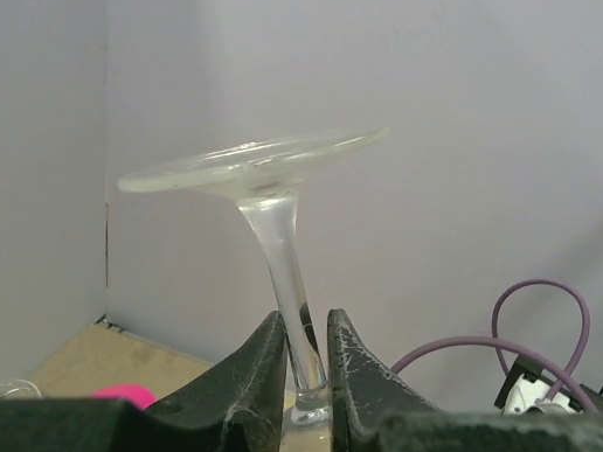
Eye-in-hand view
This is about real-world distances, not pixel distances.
direct distance the spot at 187,282–the spot at 170,312	10 centimetres
depth to the spot at 511,103	64 centimetres
farther-by the spot at 170,312 vs the spot at 152,150	14 centimetres
est. distance the spot at 511,103 to the spot at 43,386	93 centimetres
the spot at 187,282 or the spot at 50,229 in front	the spot at 50,229
viewer distance to the spot at 418,325	83 centimetres
d(the spot at 50,229, the spot at 152,150)	22 centimetres
